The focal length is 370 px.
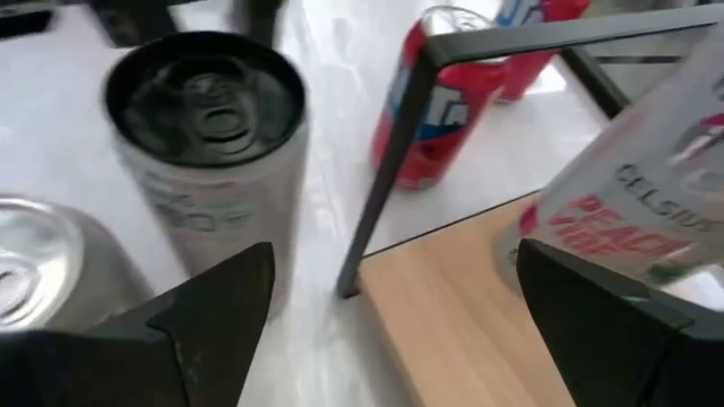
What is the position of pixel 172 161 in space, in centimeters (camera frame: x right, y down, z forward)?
(-5.1, -1.1, 10.0)

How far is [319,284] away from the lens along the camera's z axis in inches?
9.59

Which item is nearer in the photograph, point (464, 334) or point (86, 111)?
point (464, 334)

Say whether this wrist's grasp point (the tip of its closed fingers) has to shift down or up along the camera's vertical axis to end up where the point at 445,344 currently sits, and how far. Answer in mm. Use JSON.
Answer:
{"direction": "down", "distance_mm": 55}

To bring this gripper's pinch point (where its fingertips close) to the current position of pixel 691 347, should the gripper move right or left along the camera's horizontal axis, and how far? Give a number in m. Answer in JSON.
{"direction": "right", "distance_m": 0.043}

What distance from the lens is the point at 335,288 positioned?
0.244m

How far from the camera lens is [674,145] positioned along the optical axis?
0.122m

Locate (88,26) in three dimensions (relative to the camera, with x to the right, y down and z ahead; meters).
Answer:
(-0.246, -0.161, 0.331)

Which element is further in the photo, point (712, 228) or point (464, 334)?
point (464, 334)

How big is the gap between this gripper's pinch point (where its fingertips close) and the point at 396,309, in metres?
0.095

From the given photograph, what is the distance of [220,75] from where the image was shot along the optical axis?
0.401ft

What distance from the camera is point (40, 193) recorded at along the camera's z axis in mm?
240

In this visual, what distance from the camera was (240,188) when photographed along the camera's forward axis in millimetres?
111

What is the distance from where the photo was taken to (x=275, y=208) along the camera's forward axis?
0.131m

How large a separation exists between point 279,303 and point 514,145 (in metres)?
0.265

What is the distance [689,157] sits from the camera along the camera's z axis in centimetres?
11.9

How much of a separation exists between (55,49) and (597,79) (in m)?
0.543

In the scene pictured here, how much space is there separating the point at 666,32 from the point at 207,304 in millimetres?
171

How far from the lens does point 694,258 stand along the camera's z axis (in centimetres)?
18.8

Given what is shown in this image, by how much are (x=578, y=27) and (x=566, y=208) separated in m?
0.081

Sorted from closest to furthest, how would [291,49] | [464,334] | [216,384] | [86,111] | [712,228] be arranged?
[216,384]
[712,228]
[464,334]
[86,111]
[291,49]

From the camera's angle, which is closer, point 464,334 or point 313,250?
point 464,334

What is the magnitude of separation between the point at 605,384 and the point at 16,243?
15.8 centimetres

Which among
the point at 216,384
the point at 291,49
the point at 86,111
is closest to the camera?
the point at 216,384

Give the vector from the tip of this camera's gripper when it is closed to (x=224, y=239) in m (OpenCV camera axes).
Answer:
(-0.059, -0.006, 0.022)

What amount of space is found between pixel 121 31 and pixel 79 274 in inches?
4.14

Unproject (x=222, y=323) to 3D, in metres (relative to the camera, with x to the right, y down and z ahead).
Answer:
(-0.027, 0.024, 0.073)
